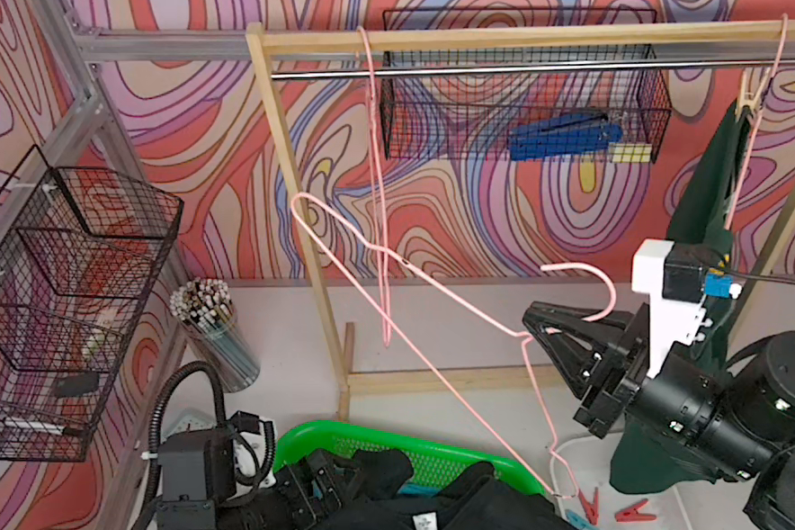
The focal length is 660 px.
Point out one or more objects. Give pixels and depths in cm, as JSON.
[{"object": "blue item in basket", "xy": [549, 138], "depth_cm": 83.6}]
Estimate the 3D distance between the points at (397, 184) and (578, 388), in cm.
70.7
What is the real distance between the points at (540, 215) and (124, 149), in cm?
67.9
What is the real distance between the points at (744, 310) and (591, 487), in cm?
33.5
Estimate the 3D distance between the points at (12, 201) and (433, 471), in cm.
62.1
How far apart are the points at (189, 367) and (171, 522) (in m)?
0.135
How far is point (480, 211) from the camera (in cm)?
116.0
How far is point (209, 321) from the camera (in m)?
0.947
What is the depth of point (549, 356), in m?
0.522
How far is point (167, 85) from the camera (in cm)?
97.1
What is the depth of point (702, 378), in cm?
48.5
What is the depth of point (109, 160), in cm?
102.2
